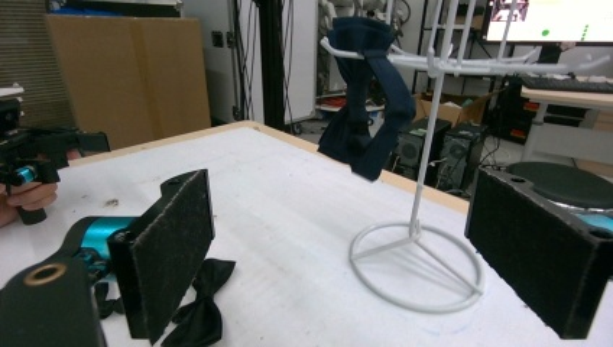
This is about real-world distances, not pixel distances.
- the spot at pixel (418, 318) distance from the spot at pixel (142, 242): 11 inches
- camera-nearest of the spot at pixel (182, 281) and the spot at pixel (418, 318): the spot at pixel (182, 281)
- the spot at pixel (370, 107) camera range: 119 inches
